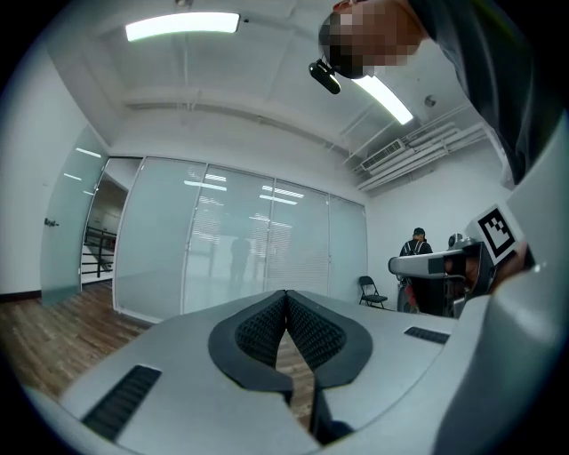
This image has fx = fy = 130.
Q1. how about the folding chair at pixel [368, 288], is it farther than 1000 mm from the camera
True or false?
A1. true

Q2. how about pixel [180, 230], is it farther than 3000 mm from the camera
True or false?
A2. false

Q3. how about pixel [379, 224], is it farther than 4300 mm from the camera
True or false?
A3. false

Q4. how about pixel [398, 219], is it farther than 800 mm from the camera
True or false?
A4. true

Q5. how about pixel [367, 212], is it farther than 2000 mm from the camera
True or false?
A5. true

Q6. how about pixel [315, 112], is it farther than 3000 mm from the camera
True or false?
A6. false

